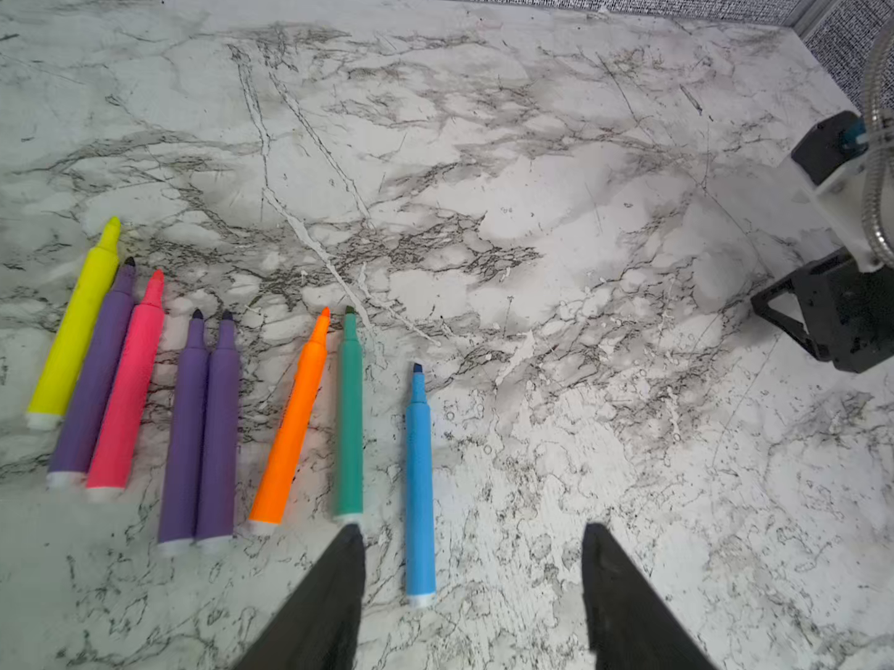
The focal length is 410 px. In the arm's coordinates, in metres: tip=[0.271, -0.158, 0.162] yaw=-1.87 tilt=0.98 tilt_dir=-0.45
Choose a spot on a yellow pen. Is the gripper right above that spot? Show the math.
Yellow pen: at (66, 356)
Where the gripper would land: (409, 545)
Offset right in the image ≈ -0.187 m
Offset up in the image ≈ 0.084 m
Image right, in the arm's axes = (cos(yaw), sin(yaw)) = (cos(-1.87), sin(-1.87)) = (-0.295, -0.956)
Image up, in the arm's axes = (-sin(yaw), cos(yaw)) = (0.956, -0.295)
Move = offset right · image right + offset up · image up = -0.187 · (-0.295, -0.956) + 0.084 · (0.956, -0.295) = (0.135, 0.154) m
New position = tip + move = (0.271, -0.158) + (0.135, 0.154) = (0.406, -0.004) m
Distance to move = √(0.135² + 0.154²) = 0.205 m
Lined up (within 0.02 m)? 0.205 ≥ 0.02, so no
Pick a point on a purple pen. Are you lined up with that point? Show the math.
Purple pen: at (181, 474)
Where the gripper would land: (409, 545)
Offset right in the image ≈ -0.117 m
Offset up in the image ≈ 0.030 m
Image right, in the arm's axes = (cos(yaw), sin(yaw)) = (cos(-1.87), sin(-1.87)) = (-0.295, -0.956)
Image up, in the arm's axes = (-sin(yaw), cos(yaw)) = (0.956, -0.295)
Move = offset right · image right + offset up · image up = -0.117 · (-0.295, -0.956) + 0.030 · (0.956, -0.295) = (0.063, 0.103) m
New position = tip + move = (0.271, -0.158) + (0.063, 0.103) = (0.334, -0.055) m
Distance to move = √(0.063² + 0.103²) = 0.121 m
Lined up (within 0.02 m)? 0.121 ≥ 0.02, so no
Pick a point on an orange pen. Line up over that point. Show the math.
Orange pen: at (289, 441)
Where the gripper would land: (409, 545)
Offset right in the image ≈ -0.069 m
Offset up in the image ≈ 0.047 m
Image right, in the arm's axes = (cos(yaw), sin(yaw)) = (cos(-1.87), sin(-1.87)) = (-0.295, -0.956)
Image up, in the arm's axes = (-sin(yaw), cos(yaw)) = (0.956, -0.295)
Move = offset right · image right + offset up · image up = -0.069 · (-0.295, -0.956) + 0.047 · (0.956, -0.295) = (0.065, 0.052) m
New position = tip + move = (0.271, -0.158) + (0.065, 0.052) = (0.336, -0.106) m
Distance to move = √(0.065² + 0.052²) = 0.083 m
Lined up already (within 0.02 m)? 0.083 ≥ 0.02, so no
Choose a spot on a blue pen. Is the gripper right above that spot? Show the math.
Blue pen: at (420, 497)
Where the gripper would land: (409, 545)
Offset right in the image ≈ 0.005 m
Offset up in the image ≈ 0.022 m
Image right, in the arm's axes = (cos(yaw), sin(yaw)) = (cos(-1.87), sin(-1.87)) = (-0.295, -0.956)
Image up, in the arm's axes = (-sin(yaw), cos(yaw)) = (0.956, -0.295)
Move = offset right · image right + offset up · image up = 0.005 · (-0.295, -0.956) + 0.022 · (0.956, -0.295) = (0.020, -0.011) m
New position = tip + move = (0.271, -0.158) + (0.020, -0.011) = (0.291, -0.169) m
Distance to move = √(0.020² + (-0.011)²) = 0.023 m
Lined up (within 0.02 m)? 0.023 ≥ 0.02, so no
